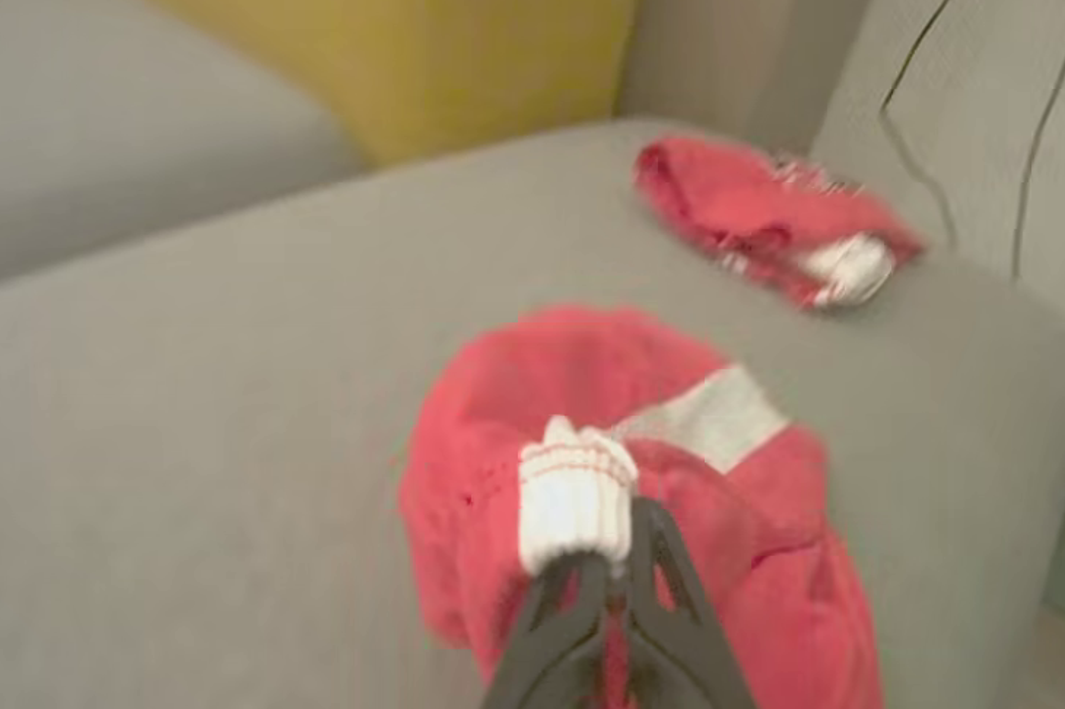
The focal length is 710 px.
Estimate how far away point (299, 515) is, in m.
0.25
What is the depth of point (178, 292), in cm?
32.4
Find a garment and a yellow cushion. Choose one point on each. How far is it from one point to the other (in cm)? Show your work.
Garment: pixel (795, 228), depth ≈ 46.1 cm
Yellow cushion: pixel (432, 9), depth ≈ 60.7 cm
Offset in the image plane ≈ 36.4 cm
Depth offset = 60.7 − 46.1 = 14.6 cm
Distance = √(offset in the image plane² + depth offset²) = √(36.4² + 14.6²) = 39.2 cm
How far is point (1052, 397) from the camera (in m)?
0.48
